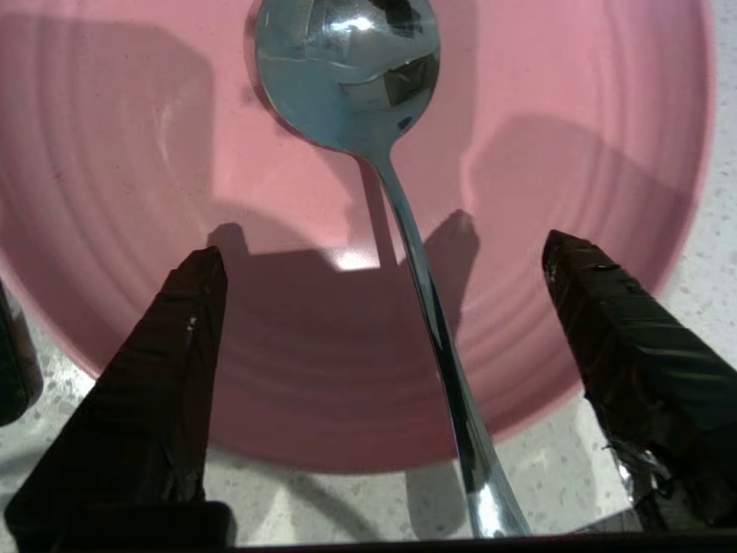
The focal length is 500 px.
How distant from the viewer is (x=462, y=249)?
0.563ft

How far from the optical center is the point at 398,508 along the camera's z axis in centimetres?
17.8

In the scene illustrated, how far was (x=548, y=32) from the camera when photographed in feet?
0.566

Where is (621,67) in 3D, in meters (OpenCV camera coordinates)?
(0.087, -0.072, 0.177)

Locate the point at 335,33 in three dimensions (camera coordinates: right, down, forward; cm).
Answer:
(-1.0, -7.2, 14.9)

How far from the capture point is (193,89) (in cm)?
15.0

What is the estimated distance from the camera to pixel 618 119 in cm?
17.8

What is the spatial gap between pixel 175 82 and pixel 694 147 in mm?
163

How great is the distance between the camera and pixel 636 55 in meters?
0.175

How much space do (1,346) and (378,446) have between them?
0.118 meters

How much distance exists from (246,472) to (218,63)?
13.2 centimetres

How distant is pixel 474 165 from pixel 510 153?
0.014 metres

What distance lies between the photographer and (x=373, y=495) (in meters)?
0.176

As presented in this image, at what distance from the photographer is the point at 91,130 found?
13.8 centimetres

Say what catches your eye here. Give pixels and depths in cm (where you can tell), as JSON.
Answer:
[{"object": "spoon", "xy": [347, 68], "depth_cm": 15.2}, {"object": "pink bowl", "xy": [85, 193]}]
